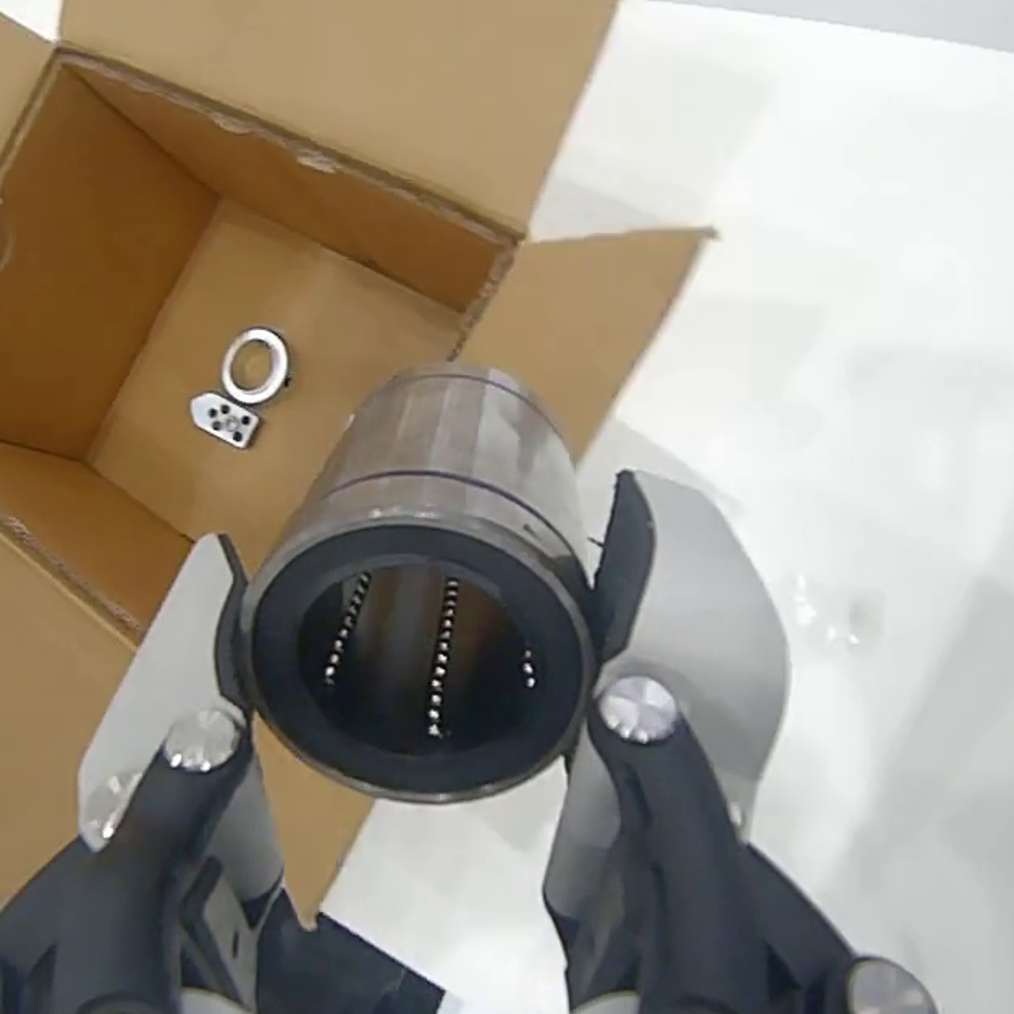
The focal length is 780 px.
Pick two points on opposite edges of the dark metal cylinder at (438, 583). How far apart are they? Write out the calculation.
Actual span ≈ 4.5 cm
Endpoints: (244, 602), (584, 569)
Apparent span = √((584 - 244)² + (602 - 569)²) = 342 px
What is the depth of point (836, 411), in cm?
40.5
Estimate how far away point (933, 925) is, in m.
0.37
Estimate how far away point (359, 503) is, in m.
0.10
